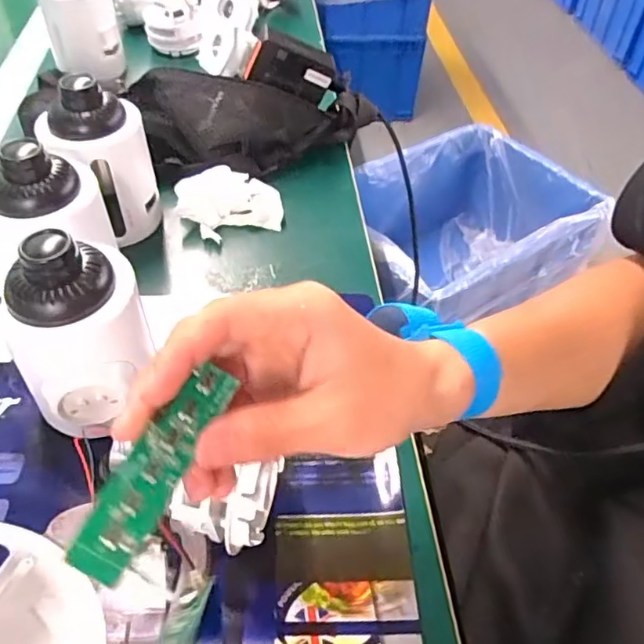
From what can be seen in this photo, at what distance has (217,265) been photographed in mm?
460

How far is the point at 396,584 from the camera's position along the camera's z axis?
0.30 meters

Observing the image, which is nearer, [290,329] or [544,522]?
[290,329]

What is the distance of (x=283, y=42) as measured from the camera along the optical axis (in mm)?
543

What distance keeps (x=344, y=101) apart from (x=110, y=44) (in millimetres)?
277

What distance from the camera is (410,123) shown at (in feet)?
7.68

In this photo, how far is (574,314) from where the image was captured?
30.7 centimetres

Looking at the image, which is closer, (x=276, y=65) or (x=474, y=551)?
(x=474, y=551)

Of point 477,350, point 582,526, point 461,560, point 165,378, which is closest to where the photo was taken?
point 165,378

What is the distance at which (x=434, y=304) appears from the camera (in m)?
1.12

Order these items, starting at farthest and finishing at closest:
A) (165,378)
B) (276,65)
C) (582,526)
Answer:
1. (276,65)
2. (582,526)
3. (165,378)

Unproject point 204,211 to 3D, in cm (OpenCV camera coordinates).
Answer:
(-10.0, -9.6, 48.7)

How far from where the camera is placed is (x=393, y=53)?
2014mm

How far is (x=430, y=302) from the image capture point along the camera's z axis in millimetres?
1116

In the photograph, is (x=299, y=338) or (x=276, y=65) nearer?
(x=299, y=338)

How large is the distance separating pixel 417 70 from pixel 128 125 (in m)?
1.95

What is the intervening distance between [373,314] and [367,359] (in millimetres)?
86

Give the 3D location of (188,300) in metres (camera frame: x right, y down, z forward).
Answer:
(-0.100, -0.018, 0.430)

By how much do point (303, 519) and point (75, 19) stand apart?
0.56 meters

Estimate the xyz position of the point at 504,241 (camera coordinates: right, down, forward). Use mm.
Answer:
(518, -235, 1668)

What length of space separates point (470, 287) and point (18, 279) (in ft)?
3.25

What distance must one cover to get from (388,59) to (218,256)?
5.973 ft

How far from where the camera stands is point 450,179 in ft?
5.29
